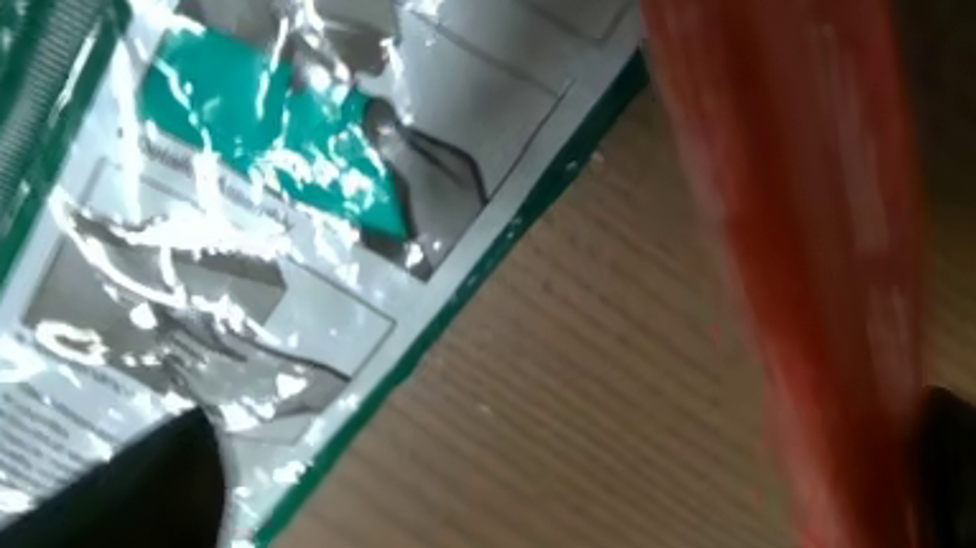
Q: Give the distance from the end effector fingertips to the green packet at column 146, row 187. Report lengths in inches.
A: 3.0in
